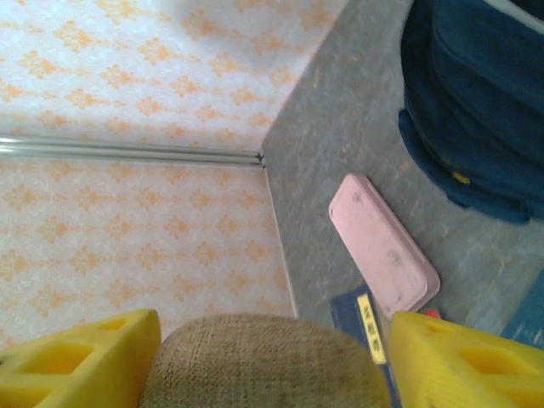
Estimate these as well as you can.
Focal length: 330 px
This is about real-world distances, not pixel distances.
Question: need distance the spot at pixel (463,66) to the spot at pixel (340,289)
Answer: Close to 38.8 cm.

Question: Compare the depth of the spot at pixel (340,289) and the spot at pixel (230,293); which is closer to the camera?
Answer: I'd say the spot at pixel (340,289).

Question: What's farther from the viewpoint: the spot at pixel (62,37) or the spot at pixel (463,66)?
Answer: That's the spot at pixel (62,37).

Question: Length of the straight line joining the spot at pixel (62,37) and the spot at pixel (127,308)?
Answer: I get 49.9 cm.

